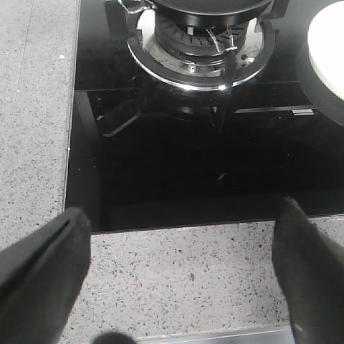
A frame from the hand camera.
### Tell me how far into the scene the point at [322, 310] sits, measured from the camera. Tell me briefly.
Approximately 3.3 in.

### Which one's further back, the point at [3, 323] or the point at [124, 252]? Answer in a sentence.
I think the point at [124, 252].

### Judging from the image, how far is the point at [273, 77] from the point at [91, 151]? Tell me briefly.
About 8.8 in apart.

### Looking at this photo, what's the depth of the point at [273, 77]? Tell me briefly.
Close to 15.8 in.

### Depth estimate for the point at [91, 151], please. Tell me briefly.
About 13.9 in.

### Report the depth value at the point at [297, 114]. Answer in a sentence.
That's 14.8 in.

